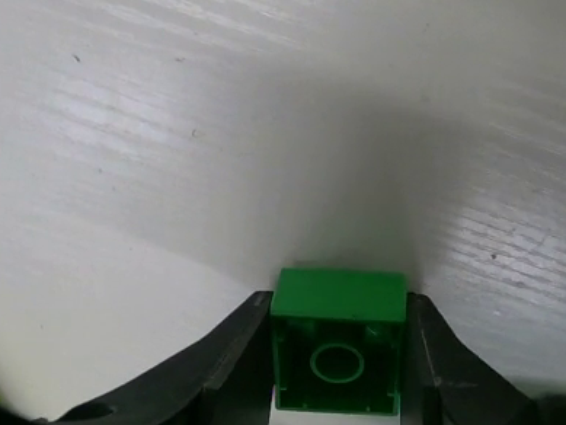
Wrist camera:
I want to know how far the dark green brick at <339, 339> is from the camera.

138 millimeters.

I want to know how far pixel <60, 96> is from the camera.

137 millimeters.

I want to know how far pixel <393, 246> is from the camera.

142 millimeters.

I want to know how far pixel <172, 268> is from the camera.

156 millimeters.

